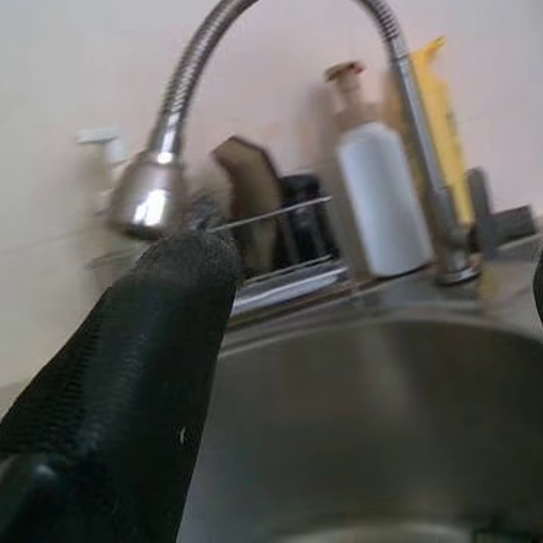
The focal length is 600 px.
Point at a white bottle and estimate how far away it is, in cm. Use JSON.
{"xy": [369, 153], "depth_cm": 51.8}
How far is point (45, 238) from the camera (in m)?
0.530
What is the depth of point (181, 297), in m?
0.076
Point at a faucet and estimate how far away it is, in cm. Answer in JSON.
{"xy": [149, 194], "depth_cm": 29.9}
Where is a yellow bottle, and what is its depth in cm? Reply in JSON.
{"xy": [434, 88], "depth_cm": 55.6}
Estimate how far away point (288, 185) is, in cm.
53.1
